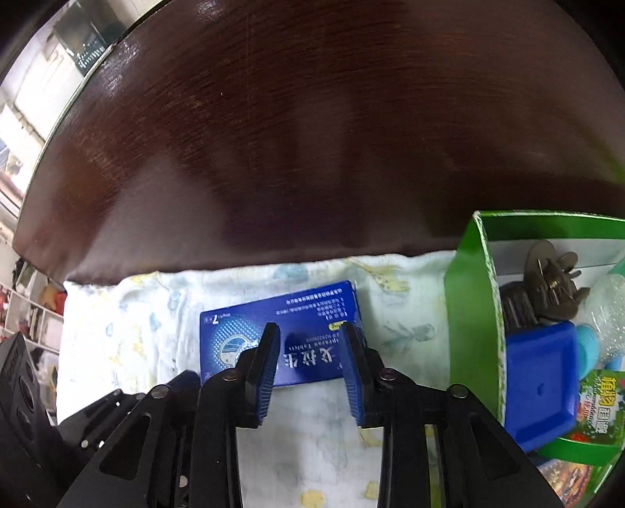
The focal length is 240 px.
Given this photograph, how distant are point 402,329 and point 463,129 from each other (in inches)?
4.61

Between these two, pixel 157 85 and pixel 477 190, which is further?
pixel 477 190

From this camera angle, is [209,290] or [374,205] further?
[209,290]

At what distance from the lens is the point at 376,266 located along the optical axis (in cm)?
15.0

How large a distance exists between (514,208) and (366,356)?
0.395ft

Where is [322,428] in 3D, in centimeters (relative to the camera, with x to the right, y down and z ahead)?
(0.8, 10.1, 12.8)

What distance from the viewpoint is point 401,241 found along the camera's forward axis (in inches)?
5.59

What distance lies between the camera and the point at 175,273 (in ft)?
0.61

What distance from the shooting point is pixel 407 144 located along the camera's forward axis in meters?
0.08

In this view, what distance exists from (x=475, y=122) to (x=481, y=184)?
0.04 metres

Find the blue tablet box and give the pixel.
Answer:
[279,336]

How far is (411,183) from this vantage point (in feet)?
0.33

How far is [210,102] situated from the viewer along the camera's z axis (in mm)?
67

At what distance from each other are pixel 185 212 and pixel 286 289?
3.21 inches

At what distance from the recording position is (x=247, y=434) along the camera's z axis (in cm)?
13.5

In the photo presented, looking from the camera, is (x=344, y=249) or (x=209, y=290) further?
(x=209, y=290)

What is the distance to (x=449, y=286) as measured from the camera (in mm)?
132

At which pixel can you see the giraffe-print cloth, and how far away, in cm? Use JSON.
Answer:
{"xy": [129, 324], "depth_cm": 20.0}

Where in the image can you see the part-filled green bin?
[471,313]

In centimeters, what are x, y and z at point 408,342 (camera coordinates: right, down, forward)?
(6.1, 4.7, 13.8)
